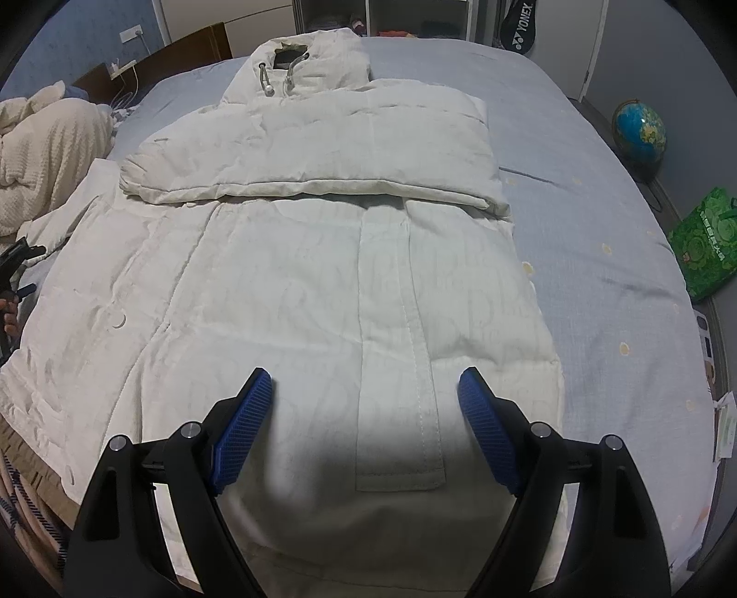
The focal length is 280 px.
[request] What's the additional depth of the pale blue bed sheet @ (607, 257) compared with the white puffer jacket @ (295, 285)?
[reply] 3.7 centimeters
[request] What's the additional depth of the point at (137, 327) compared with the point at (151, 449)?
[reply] 10.1 centimeters
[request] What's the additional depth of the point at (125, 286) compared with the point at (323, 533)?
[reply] 10.0 centimeters
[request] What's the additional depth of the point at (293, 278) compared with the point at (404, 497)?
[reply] 7.8 centimeters
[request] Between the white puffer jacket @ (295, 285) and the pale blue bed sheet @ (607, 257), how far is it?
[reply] 29.0 centimeters
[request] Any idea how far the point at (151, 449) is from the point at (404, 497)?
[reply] 9.6 centimeters
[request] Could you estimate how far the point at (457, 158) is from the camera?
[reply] 20.1 centimeters
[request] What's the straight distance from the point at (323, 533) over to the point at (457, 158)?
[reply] 25.5 centimeters
